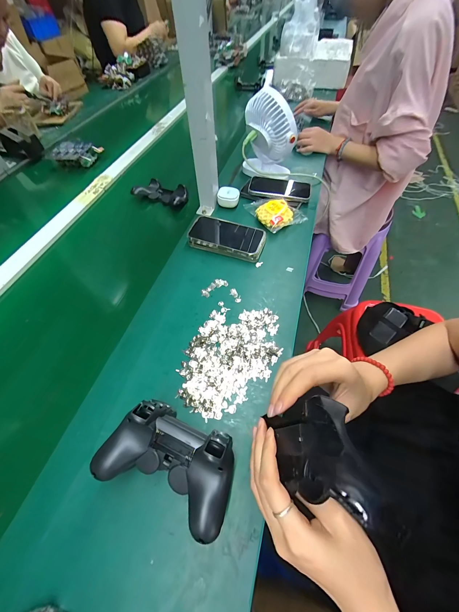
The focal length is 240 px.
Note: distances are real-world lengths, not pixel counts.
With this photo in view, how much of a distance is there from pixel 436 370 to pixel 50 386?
38.82 inches

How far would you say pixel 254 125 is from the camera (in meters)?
0.611

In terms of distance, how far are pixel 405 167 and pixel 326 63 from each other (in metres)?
0.698

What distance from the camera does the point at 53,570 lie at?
26.7cm

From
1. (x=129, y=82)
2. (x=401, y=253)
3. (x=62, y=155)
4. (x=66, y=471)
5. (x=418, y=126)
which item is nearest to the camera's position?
(x=66, y=471)

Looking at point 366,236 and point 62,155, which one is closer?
point 62,155

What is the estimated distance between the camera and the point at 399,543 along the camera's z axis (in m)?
0.307

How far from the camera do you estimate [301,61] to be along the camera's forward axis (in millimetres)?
1048

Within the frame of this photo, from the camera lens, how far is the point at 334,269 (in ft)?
5.113

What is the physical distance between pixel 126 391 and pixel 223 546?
0.233 m

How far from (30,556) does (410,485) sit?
47.4cm

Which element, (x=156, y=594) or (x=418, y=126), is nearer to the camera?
(x=156, y=594)

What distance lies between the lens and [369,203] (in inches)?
31.51

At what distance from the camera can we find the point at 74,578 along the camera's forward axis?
0.264 m

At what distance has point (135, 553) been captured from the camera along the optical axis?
0.905 feet

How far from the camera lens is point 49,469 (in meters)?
0.314

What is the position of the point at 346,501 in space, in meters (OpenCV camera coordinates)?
(0.081, 0.135, 0.167)

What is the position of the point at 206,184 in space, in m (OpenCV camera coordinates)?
(-0.055, -0.295, 0.590)

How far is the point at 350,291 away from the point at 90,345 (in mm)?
1175

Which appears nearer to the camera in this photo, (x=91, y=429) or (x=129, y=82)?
(x=91, y=429)

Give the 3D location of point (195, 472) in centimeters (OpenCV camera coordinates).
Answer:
(-3.6, 17.5, 25.6)

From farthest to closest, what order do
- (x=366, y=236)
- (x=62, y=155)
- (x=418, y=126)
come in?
(x=366, y=236)
(x=62, y=155)
(x=418, y=126)

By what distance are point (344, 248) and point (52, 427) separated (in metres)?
1.189
